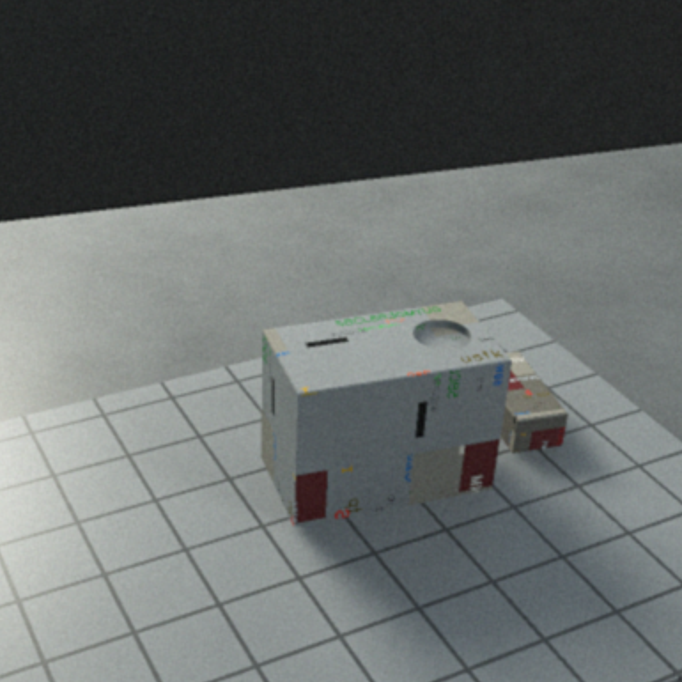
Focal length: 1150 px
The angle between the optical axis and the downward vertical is 58°.
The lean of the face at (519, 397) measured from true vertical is 90°.
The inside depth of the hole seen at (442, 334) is 0.4 cm.
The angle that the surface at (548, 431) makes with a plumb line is 0°.
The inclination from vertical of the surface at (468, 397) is 0°.
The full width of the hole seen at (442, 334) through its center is 2.4 cm.
